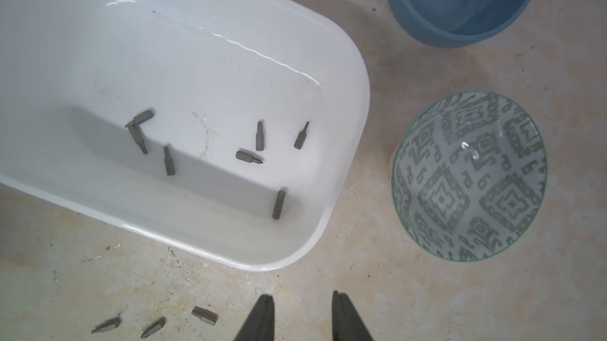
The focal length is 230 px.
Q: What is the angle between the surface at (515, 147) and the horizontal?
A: Around 74 deg.
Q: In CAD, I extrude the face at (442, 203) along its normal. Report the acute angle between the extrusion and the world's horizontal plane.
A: Around 67 deg.
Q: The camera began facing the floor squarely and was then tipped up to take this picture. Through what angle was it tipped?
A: Around 7 deg.
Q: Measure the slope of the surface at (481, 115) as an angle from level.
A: Around 70 deg.
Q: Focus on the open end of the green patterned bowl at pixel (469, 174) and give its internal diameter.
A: Around 108 mm.
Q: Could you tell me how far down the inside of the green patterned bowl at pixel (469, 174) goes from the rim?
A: Around 46 mm.
